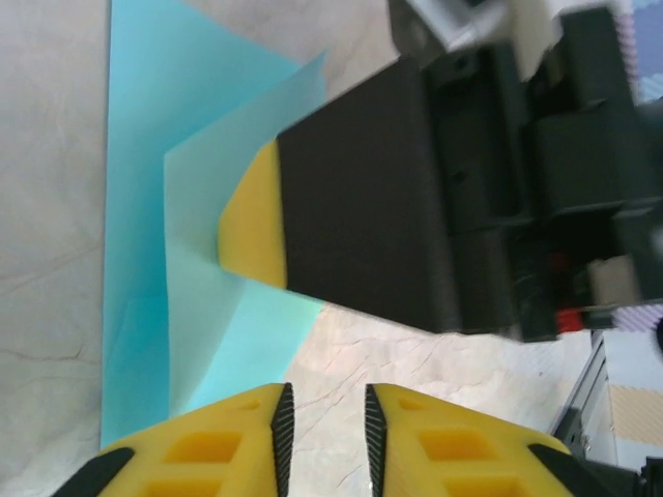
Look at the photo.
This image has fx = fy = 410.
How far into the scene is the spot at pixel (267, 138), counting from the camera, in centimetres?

16.0 centimetres.

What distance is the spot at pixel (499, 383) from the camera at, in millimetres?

317 millimetres.

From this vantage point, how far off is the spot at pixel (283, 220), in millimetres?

91 millimetres.

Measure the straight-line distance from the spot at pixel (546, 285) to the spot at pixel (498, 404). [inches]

10.3 inches.

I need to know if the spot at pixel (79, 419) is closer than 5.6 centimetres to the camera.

Nope.

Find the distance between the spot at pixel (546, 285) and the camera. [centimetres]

9.3 centimetres.

